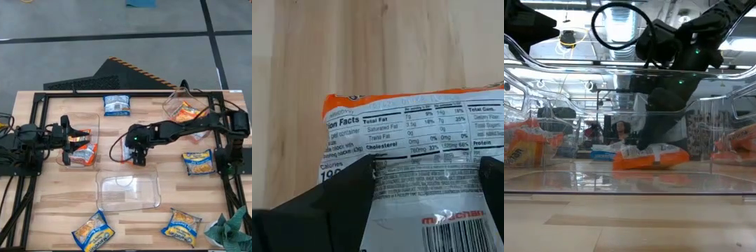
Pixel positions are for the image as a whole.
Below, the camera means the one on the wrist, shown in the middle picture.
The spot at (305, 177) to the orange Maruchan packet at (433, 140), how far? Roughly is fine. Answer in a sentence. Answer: As the crow flies, the spot at (305, 177) to the orange Maruchan packet at (433, 140) is 8 cm.
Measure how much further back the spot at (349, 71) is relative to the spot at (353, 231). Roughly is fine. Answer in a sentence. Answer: The difference in camera distance, the spot at (349, 71) minus the spot at (353, 231), is 6 cm.
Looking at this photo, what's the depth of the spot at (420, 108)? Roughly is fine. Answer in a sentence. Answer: The z-distance from the camera to the spot at (420, 108) is 11 cm.
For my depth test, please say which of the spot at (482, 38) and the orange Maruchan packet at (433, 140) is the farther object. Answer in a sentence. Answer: Comparing how far the spot at (482, 38) and the orange Maruchan packet at (433, 140) are from the camera, the farther is the spot at (482, 38).
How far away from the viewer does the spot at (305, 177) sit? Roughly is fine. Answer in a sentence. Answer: The depth at the spot at (305, 177) is 13 cm.
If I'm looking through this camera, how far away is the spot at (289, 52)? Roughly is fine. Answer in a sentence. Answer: The distance from the camera to the spot at (289, 52) is 14 cm.
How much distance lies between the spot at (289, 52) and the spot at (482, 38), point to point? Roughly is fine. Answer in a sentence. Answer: The direct distance between the spot at (289, 52) and the spot at (482, 38) works out to 12 cm.
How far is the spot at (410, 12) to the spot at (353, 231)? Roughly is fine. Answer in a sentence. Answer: A straight line from the spot at (410, 12) to the spot at (353, 231) would be 13 cm long.
